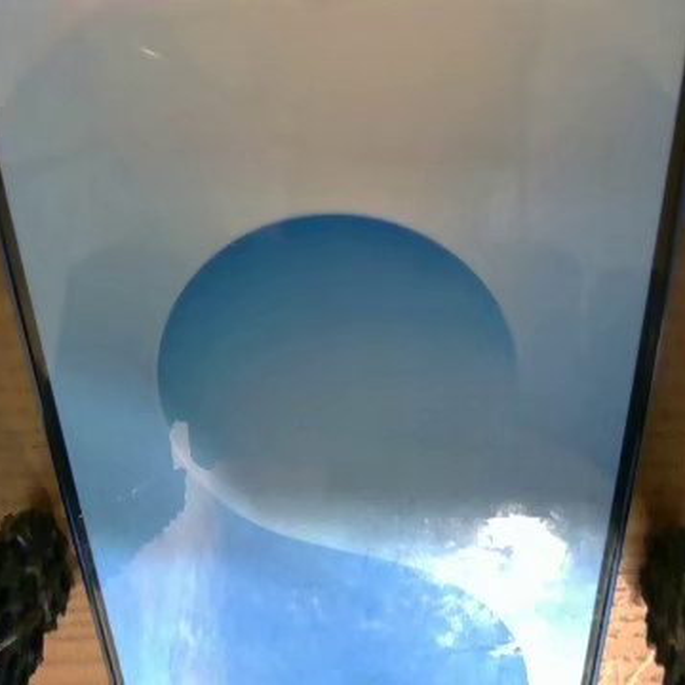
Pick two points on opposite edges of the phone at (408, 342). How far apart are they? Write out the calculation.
Actual size ≈ 7.6 cm
Edges: (25, 342), (657, 342)
Apparent size = 657 - 25 = 632 px
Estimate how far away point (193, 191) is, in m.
0.066
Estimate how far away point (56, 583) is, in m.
0.097
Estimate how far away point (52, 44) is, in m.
0.061
